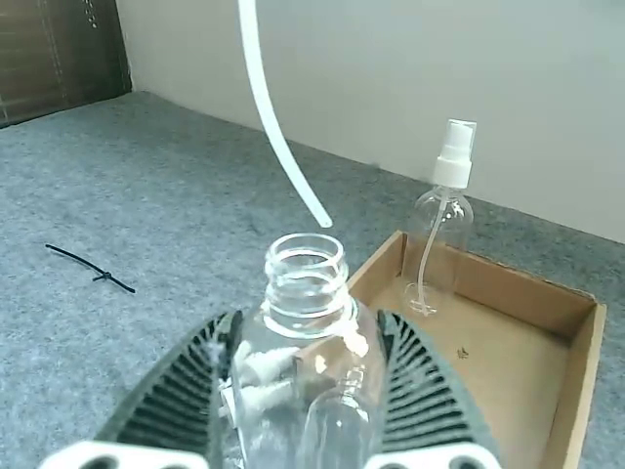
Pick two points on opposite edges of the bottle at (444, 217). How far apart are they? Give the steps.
Actual size ≈ 4.0 cm
Endpoints: (414, 209), (471, 225)
Apparent size = √((471 − 414)² + (225 − 209)²) = 59 px
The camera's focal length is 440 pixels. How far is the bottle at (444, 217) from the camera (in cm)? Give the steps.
Distance from the camera = focal length × actual size ÷ apparent size = 440 × 4.0 ÷ 59 = 29.8 cm
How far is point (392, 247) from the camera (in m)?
0.347
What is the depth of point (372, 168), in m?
0.537
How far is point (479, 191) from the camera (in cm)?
48.4
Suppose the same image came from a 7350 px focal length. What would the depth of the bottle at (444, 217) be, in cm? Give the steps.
Distance from the camera = focal length × actual size ÷ apparent size = 7350 × 4.0 ÷ 59 = 498.3 cm
